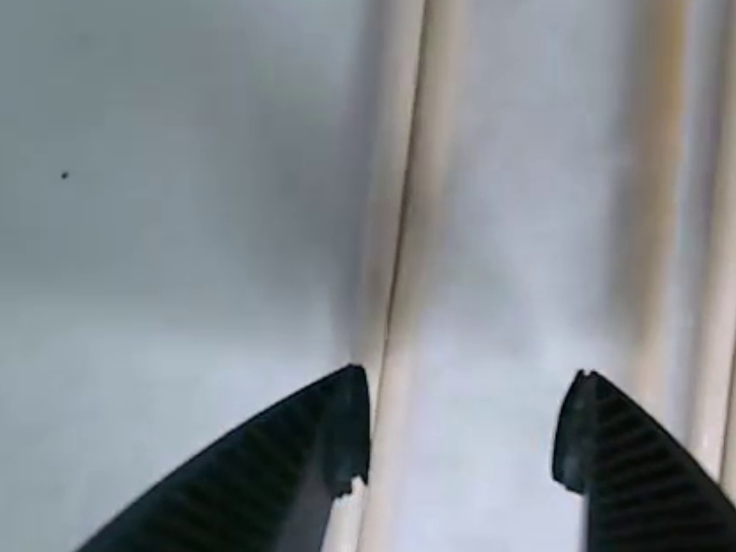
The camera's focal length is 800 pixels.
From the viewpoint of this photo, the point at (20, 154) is 13.3cm away.
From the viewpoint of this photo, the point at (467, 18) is 13.0cm away.
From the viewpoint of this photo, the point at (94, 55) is 12.8cm away.
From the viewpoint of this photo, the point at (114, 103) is 13.1cm away.
